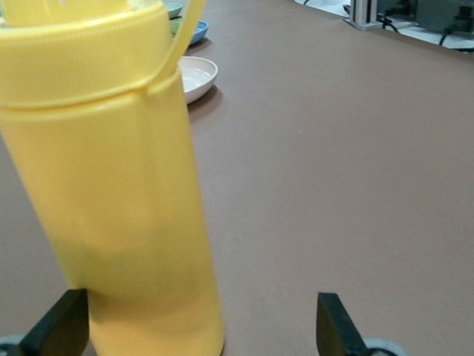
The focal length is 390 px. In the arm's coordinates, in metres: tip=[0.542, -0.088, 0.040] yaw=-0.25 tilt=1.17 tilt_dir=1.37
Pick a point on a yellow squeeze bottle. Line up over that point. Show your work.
Yellow squeeze bottle: at (90, 107)
Spot straight below the gripper: (206, 300)
Offset right in the image ≈ -0.019 m
Offset up in the image ≈ -0.011 m, ignoring height (the point only appears above the landing spot because of the viewpoint)
Image right, in the arm's axes = (cos(yaw), sin(yaw)) = (cos(-0.25), sin(-0.25)) = (0.969, -0.247)
Image up, in the arm's axes = (-sin(yaw), cos(yaw)) = (0.247, 0.969)
Move = offset right × image right + offset up × image up = -0.019 × (0.969, -0.247) + (-0.011) × (0.247, 0.969) = (-0.021, -0.006) m
Goal = tip + move = (0.542, -0.088) + (-0.021, -0.006) = (0.521, -0.094) m
Length of the move = √((-0.021)² + (-0.006)²) = 0.022 m
Lined up before the move (within 0.02 m)? 0.022 ≥ 0.02, so no
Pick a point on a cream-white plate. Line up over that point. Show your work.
Cream-white plate: at (199, 71)
Spot straight below the gripper: (206, 300)
Offset right in the image ≈ -0.036 m
Offset up in the image ≈ 0.445 m
Image right, in the arm's axes = (cos(yaw), sin(yaw)) = (cos(-0.25), sin(-0.25)) = (0.969, -0.247)
Image up, in the arm's axes = (-sin(yaw), cos(yaw)) = (0.247, 0.969)
Move = offset right × image right + offset up × image up = -0.036 × (0.969, -0.247) + 0.445 × (0.247, 0.969) = (0.075, 0.440) m
Goal = tip + move = (0.542, -0.088) + (0.075, 0.440) = (0.617, 0.352) m
Length of the move = √(0.075² + 0.440²) = 0.446 m
Lined up before the move (within 0.02 m)? 0.446 ≥ 0.02, so no
